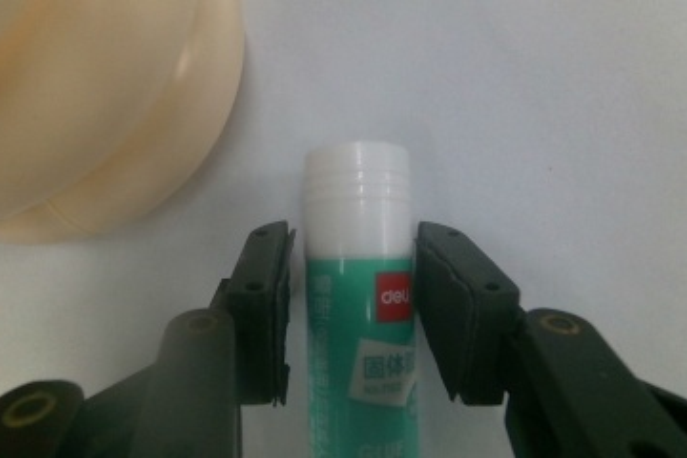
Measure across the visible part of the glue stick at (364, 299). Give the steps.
True size ~ 1.9 cm
Endpoints: (308, 301), (409, 299)
Size in pixels = sqrt((409 - 308)**2 + (301 - 299)**2) = 101 px
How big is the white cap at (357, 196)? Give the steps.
True size ~ 2.1 cm
Endpoints: (357, 142), (357, 256)
Size in pixels = 256 - 142 = 114 px
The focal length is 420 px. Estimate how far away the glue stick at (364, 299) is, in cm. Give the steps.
Distance = focal length * true size / size in pixels = 420 * 1.9 / 101 = 7.9 cm
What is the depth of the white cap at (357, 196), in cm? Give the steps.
Distance = focal length * true size / size in pixels = 420 * 2.1 / 114 = 7.7 cm
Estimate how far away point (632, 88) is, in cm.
11.0
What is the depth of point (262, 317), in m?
0.07
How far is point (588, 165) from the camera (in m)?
0.11
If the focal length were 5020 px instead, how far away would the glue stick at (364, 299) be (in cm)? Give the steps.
Distance = focal length * true size / size in pixels = 5020 * 1.9 / 101 = 94.4 cm
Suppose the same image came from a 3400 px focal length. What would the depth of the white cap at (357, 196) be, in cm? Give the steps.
Distance = focal length * true size / size in pixels = 3400 * 2.1 / 114 = 62.6 cm
